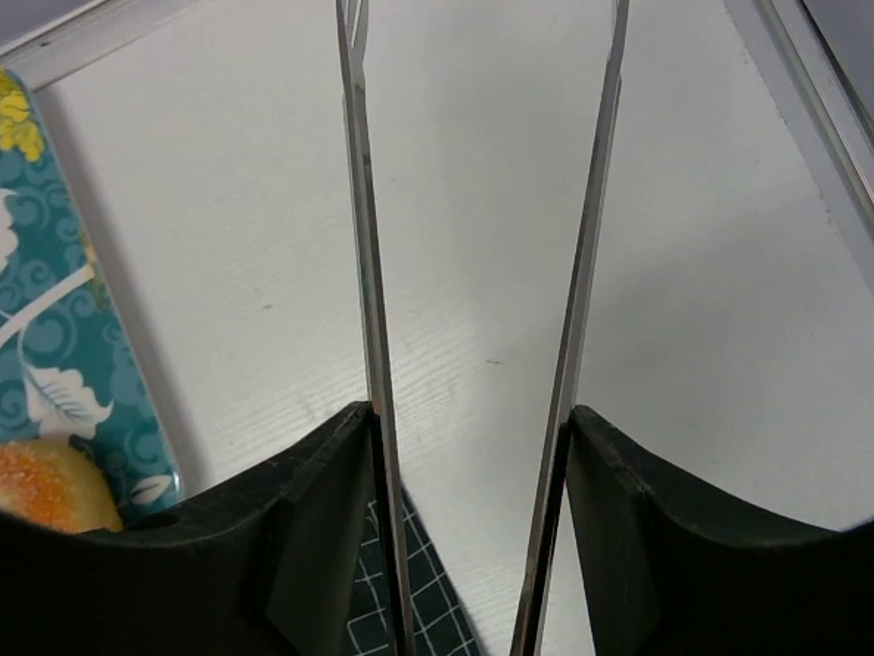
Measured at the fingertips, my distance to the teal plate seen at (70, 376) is 263 mm.
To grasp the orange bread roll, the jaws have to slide left.
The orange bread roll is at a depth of 268 mm.
